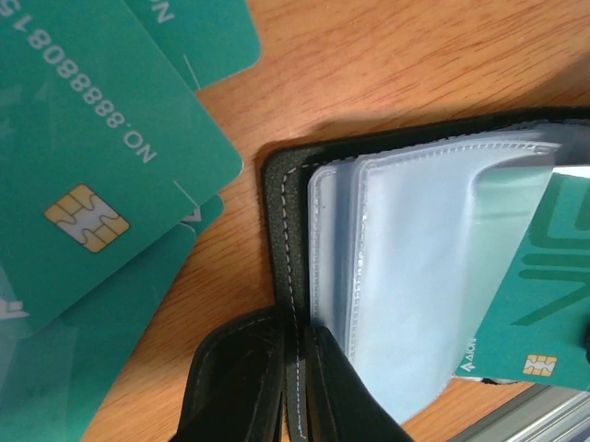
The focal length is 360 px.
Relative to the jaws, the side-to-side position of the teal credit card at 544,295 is 6.6 cm to the right.
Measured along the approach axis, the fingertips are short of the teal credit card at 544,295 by 0.7 cm.
